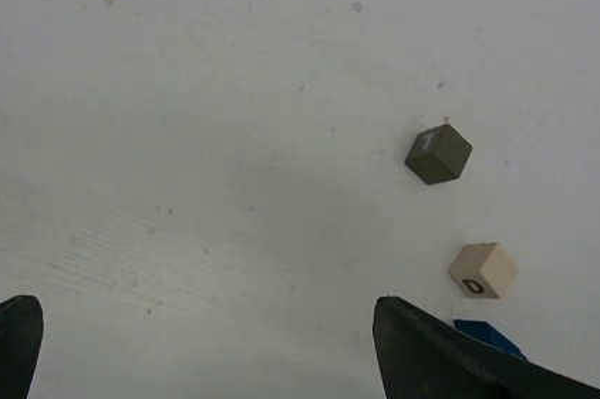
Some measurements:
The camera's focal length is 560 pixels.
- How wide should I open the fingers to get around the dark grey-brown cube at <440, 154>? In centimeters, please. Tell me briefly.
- Somewhere near 3.9 cm.
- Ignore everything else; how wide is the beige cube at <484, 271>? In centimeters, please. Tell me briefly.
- Roughly 4.3 cm.
